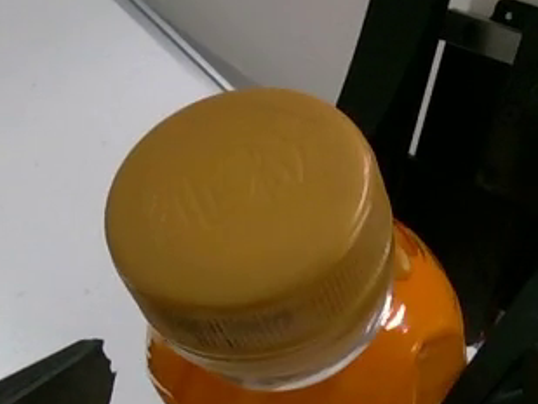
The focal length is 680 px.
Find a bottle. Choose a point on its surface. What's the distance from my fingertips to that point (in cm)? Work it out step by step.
Where the fingertips would meet: pixel (312, 354), depth ~ 14.9 cm
Bottle: pixel (309, 349), depth ~ 10.4 cm
Forward = object depth - fingertip depth = 10.4 - 14.9 = -4.5 cm
Right of the fingertips ~ 0.1 cm
Down from the fingertips ~ -0.6 cm
Distance = sqrt(forward**2 + right**2 + down**2) = sqrt((-4.5)**2 + 0.1**2 + (-0.6)**2) = 4.5 cm
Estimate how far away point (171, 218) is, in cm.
9.9
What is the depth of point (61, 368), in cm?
12.7
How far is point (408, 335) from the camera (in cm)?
13.3
